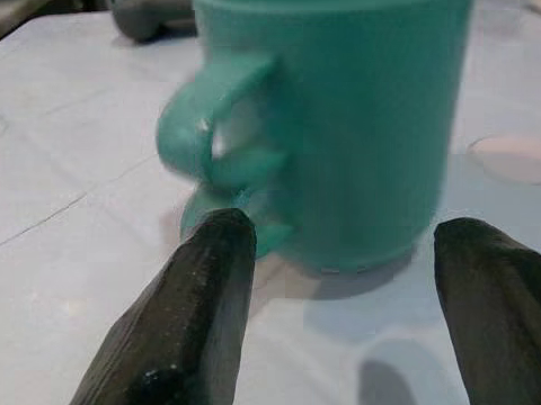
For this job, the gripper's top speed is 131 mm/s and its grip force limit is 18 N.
If I drew a straight line from point (473, 290) to the teal mug located at (331, 106), how long would it be? Answer: 5.8 cm
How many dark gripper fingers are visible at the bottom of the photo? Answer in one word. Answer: Two
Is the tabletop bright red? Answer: No, it is whitish.
What distance is the teal mug located at (331, 106) from the camera at? Answer: 11.4 cm
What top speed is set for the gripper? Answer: 131 mm/s
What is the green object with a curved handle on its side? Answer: A mug.
